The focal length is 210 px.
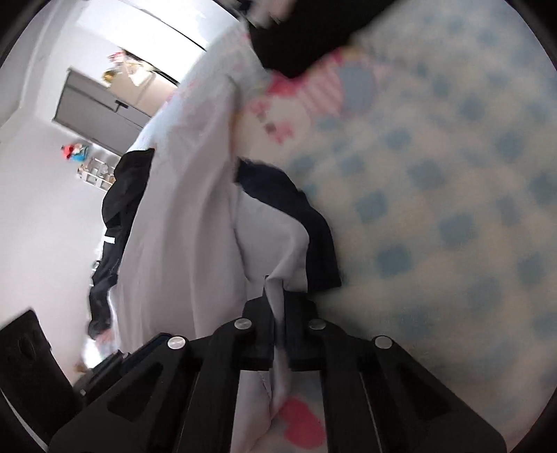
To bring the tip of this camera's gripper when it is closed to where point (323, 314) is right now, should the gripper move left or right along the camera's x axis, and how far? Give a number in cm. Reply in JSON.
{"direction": "right", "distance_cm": 2.0}

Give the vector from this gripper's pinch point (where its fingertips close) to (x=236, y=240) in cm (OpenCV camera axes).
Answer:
(-2.6, -2.8, 0.1)

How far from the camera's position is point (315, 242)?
3.91 inches

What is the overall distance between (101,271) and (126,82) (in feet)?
6.732

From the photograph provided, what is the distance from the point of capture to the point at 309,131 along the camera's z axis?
0.486ft

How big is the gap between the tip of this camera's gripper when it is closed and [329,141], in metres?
0.098

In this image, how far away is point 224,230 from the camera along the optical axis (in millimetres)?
136

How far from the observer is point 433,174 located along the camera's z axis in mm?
71

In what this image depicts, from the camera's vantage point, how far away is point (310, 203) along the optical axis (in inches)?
4.64

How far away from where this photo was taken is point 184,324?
0.420ft

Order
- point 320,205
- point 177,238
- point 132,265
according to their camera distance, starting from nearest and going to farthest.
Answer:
point 320,205, point 177,238, point 132,265

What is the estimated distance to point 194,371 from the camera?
5.9cm

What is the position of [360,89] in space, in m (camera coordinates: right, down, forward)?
(0.062, -0.102, 0.127)

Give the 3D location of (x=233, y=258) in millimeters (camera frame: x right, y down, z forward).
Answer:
(-26, 19, 124)

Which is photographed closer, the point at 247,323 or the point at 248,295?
the point at 247,323

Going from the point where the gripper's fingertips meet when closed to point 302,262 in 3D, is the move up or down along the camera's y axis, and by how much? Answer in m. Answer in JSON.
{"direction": "up", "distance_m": 0.020}

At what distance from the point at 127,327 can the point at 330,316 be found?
11.13 inches

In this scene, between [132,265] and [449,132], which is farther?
[132,265]

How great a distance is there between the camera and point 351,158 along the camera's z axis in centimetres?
10.9

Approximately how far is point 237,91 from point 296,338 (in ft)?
1.075

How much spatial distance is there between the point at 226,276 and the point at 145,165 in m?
0.579

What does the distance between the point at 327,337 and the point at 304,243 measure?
0.046 metres

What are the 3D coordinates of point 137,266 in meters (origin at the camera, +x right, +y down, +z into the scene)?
(-0.198, 0.056, 0.253)

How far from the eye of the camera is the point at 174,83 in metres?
1.550

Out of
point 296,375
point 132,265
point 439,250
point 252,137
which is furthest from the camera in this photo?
point 132,265

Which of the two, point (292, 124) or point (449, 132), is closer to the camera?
point (449, 132)

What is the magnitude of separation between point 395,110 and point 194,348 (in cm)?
15.4
